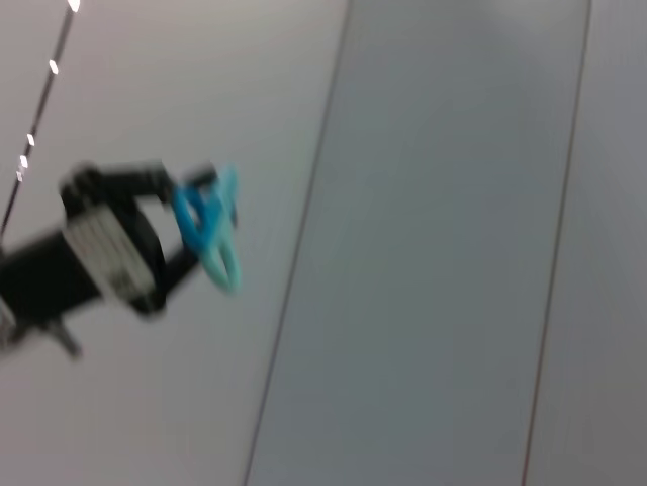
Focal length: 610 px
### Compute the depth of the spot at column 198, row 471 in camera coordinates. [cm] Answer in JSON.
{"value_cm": 77.6}

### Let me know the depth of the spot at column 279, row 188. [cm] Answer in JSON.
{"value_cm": 85.2}

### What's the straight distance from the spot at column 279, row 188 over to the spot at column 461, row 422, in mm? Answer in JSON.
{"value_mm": 429}

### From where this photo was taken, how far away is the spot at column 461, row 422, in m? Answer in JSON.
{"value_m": 0.546}

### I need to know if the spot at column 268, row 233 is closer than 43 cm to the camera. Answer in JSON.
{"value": false}

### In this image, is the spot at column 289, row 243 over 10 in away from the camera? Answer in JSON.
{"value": true}

